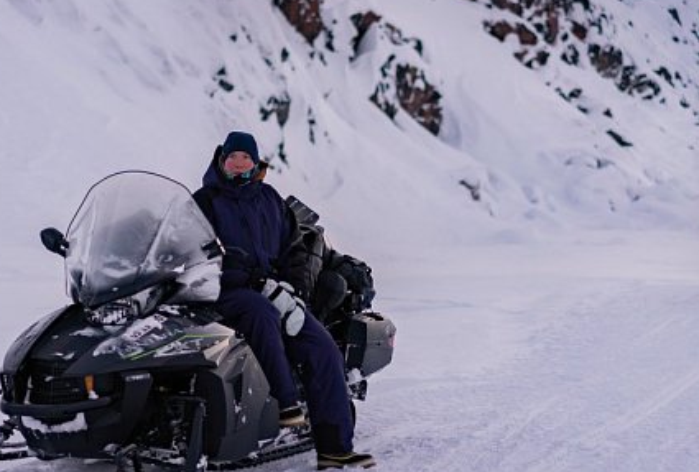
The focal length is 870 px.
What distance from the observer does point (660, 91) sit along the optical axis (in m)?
47.8

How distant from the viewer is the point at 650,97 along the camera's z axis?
4697 cm

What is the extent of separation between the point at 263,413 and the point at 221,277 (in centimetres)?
72

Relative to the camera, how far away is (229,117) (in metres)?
22.9

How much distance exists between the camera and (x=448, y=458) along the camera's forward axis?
15.6 ft

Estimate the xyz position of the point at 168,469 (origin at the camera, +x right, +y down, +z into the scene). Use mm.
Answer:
(-904, 1169, 4414)

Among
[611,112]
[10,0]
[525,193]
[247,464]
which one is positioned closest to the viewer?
[247,464]

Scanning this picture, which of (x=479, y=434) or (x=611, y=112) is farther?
(x=611, y=112)

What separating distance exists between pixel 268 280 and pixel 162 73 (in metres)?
18.5

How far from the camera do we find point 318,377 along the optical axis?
456 cm

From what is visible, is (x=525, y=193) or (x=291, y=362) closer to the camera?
(x=291, y=362)

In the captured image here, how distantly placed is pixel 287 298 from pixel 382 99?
27775 mm

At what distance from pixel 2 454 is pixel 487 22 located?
39.9 m

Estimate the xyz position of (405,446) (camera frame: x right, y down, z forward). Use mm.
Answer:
(323, 1211, 5025)

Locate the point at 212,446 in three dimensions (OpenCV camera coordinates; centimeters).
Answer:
(-62, 95, 398)

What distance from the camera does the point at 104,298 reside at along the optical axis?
394 centimetres

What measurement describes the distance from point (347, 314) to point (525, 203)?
83.8ft

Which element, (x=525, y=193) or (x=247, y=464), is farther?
(x=525, y=193)

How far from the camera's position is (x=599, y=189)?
32.3 m

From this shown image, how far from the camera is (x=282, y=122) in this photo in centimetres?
2505

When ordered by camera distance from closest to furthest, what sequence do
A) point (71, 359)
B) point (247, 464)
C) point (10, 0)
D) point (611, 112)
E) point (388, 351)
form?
point (71, 359)
point (247, 464)
point (388, 351)
point (10, 0)
point (611, 112)

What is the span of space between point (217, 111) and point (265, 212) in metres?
18.5

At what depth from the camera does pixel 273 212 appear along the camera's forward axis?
4893 millimetres
